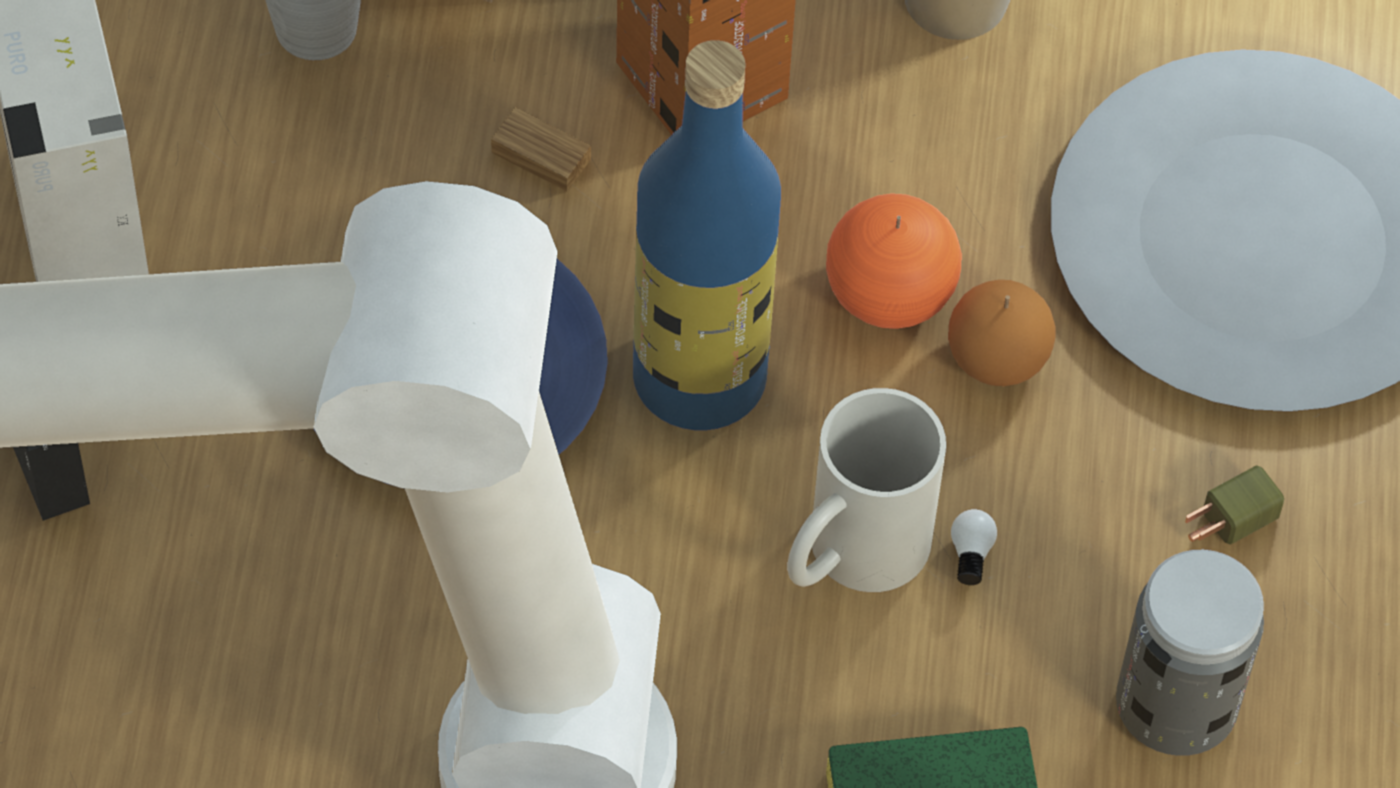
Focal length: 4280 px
Relative to the camera, the jar at <1190, 652> sits at a depth of 2.20 m.
In camera coordinates, the spot at <1269, 360> has a depth of 2.42 m.
The mug at <866, 521> appears at a camera distance of 2.28 m.
Looking through the camera, the box at <67, 142> is about 2.20 m away.
In this image, the depth of the plate at <1240, 228> is roughly 2.47 m.
